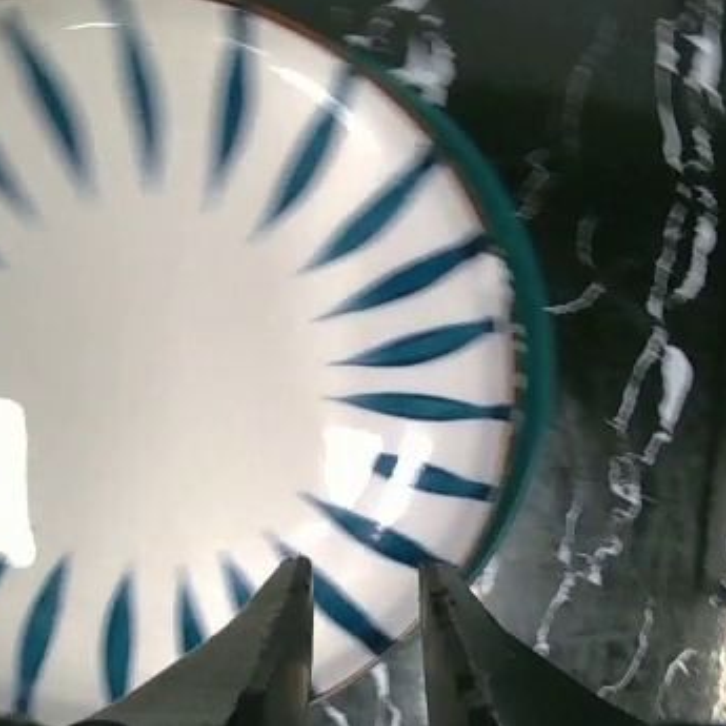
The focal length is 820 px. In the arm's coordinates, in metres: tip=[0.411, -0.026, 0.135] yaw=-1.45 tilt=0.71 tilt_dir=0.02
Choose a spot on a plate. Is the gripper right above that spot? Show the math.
Plate: pixel (121, 304)
Where the gripper would land: (346, 487)
Error right in the picture ≈ -0.064 m
Error up in the picture ≈ 0.053 m
Picture right, in the arm's axes = (cos(yaw), sin(yaw)) = (cos(-1.45), sin(-1.45)) = (0.121, -0.993)
Picture up, in the arm's axes = (-sin(yaw), cos(yaw)) = (0.993, 0.121)
Move = error right × picture right + error up × picture up = -0.064 × (0.121, -0.993) + 0.053 × (0.993, 0.121) = (0.045, 0.070) m
Goal = tip + move = (0.411, -0.026) + (0.045, 0.070) = (0.456, 0.044) m
Length of the move = √(0.045² + 0.070²) = 0.083 m
Lined up (within 0.02 m)? 0.083 ≥ 0.02, so no
